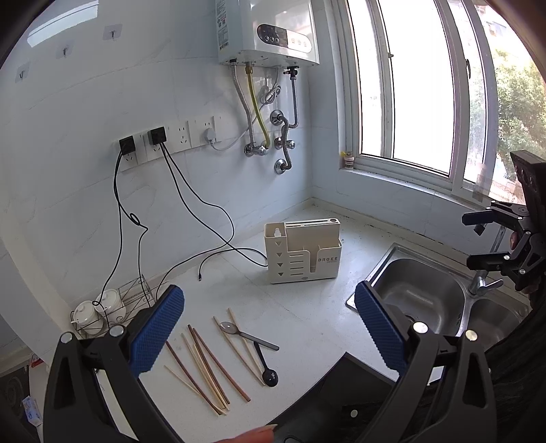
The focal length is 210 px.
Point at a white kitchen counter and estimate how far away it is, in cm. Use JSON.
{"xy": [307, 307], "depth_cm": 53.6}
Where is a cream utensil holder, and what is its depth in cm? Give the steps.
Position in the image: (301, 253)
Opposite edges: (266, 254), (341, 247)
Apparent span = sqrt((341 - 266)^2 + (254 - 247)^2) = 75 px
Physical span ≈ 20.8 cm
Depth = focal length * physical span / apparent span = 210 * 20.8 / 75 = 58.2 cm
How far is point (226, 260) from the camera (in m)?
0.748
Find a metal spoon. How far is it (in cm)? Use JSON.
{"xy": [245, 334], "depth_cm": 47.2}
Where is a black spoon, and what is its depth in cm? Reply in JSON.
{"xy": [268, 372], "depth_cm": 37.6}
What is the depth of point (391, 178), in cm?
74.4
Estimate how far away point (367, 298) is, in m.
0.096
